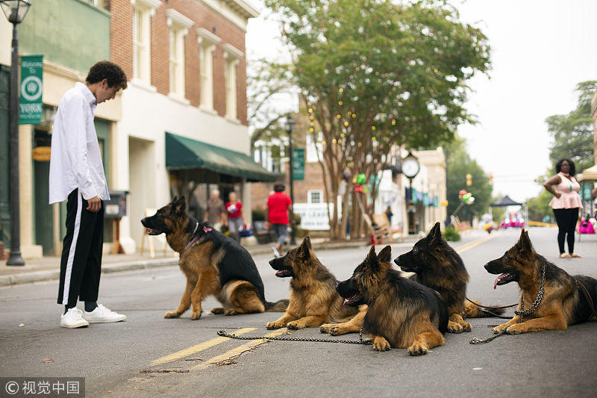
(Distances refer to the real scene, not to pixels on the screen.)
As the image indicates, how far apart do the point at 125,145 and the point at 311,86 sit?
8.49m

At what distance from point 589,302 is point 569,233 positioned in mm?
7766

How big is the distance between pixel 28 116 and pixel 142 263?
14.4 ft

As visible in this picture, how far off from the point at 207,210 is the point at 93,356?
55.9 feet

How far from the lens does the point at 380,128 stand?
28.2 m

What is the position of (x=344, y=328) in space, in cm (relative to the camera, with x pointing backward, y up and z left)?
(-560, -111, -39)

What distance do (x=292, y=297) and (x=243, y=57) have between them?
86.2 ft

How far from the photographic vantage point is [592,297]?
18.2 ft

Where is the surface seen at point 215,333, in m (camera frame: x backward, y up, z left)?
(-5.99, -1.23, 0.76)

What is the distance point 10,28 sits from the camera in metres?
16.9

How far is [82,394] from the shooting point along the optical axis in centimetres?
388

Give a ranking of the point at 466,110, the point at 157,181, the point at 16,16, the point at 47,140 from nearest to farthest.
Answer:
the point at 16,16 < the point at 47,140 < the point at 157,181 < the point at 466,110

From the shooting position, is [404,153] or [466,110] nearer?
[466,110]

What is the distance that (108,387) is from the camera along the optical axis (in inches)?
159

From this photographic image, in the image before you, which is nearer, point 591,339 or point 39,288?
point 591,339

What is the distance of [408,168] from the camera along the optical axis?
31000mm

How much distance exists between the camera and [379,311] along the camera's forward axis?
488cm

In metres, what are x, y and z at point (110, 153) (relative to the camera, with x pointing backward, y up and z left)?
(-21.02, 1.46, 6.04)

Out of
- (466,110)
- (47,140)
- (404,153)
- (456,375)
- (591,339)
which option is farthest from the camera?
(404,153)

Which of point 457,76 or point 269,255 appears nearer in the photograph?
point 269,255

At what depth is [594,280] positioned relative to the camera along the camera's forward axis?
18.4 feet

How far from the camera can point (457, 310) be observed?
18.7 feet

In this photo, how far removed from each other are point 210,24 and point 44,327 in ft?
75.1
